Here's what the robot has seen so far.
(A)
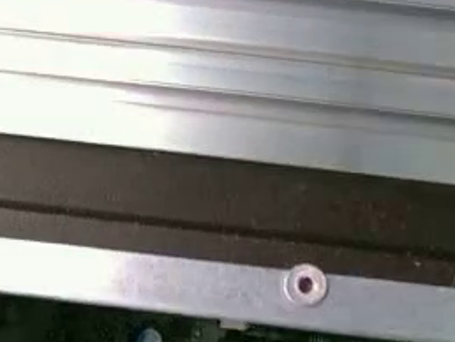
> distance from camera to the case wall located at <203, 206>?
0.081 m.
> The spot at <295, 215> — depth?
0.080 m.
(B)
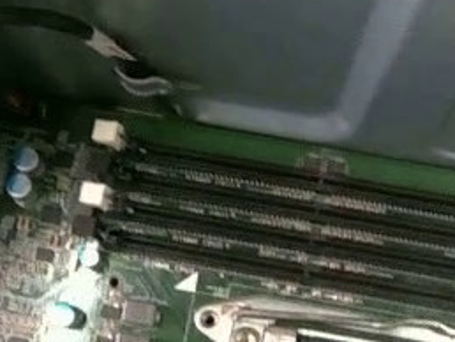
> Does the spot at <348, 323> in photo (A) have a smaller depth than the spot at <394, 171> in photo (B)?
Yep.
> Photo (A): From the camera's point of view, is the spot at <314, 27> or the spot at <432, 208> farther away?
The spot at <314, 27>.
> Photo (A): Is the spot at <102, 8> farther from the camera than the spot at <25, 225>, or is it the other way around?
The spot at <102, 8>.
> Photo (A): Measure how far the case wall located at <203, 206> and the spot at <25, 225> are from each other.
0.021 m.
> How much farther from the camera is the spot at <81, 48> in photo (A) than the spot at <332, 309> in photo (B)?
0.045 m.
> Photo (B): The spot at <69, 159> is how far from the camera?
0.235 m.
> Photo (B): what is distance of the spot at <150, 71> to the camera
0.216 m.
